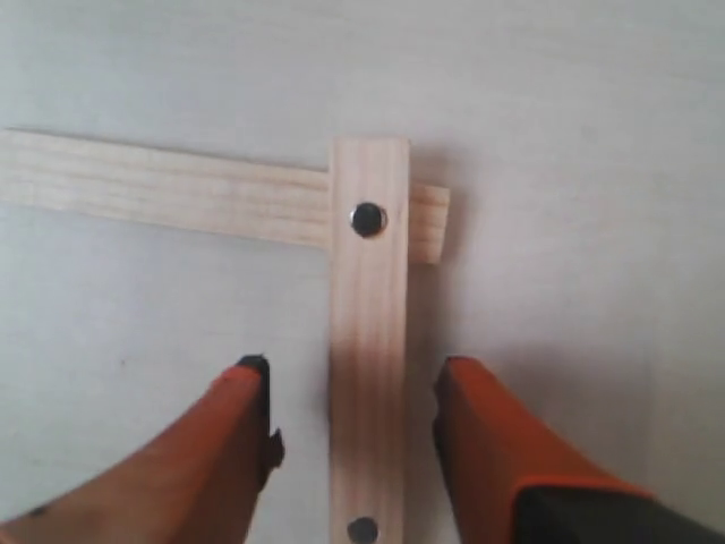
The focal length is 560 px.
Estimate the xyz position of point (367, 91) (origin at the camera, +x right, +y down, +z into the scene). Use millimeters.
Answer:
(2, -37, 132)

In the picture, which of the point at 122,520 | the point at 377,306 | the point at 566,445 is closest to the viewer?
the point at 122,520

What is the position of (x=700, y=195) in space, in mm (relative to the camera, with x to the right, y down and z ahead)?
(78, -12, 129)

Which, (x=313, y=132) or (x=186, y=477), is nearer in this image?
(x=186, y=477)

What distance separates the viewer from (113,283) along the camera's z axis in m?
0.139

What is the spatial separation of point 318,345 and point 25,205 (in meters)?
0.078

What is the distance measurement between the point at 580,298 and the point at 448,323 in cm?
3.2

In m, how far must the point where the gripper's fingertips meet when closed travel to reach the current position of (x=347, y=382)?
0.006

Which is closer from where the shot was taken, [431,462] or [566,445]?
[566,445]

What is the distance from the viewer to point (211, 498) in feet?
0.256

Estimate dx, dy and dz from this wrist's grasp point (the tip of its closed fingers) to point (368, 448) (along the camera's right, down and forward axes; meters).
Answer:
(0.002, 0.013, 0.006)

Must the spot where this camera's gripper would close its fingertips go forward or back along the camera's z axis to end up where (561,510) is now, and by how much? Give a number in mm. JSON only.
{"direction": "back", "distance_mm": 55}

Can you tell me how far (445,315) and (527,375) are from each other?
0.024 meters

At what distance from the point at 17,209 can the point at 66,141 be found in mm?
24

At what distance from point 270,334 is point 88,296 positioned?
46 millimetres

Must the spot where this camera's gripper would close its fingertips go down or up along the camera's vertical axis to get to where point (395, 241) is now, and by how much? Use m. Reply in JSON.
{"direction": "up", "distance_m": 0.033}

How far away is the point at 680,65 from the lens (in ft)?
0.417

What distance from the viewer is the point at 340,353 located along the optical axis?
0.407ft

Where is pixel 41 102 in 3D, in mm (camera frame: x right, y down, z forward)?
(-78, -36, 138)

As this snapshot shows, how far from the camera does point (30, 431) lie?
0.144 m

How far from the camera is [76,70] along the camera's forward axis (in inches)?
5.39

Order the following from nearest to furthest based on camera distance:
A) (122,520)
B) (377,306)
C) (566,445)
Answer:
(122,520)
(566,445)
(377,306)

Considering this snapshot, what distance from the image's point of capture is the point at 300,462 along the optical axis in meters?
0.140

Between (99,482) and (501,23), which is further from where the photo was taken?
(501,23)

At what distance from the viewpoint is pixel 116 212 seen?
133 mm

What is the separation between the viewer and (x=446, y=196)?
12.5cm

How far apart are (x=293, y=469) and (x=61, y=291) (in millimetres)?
73
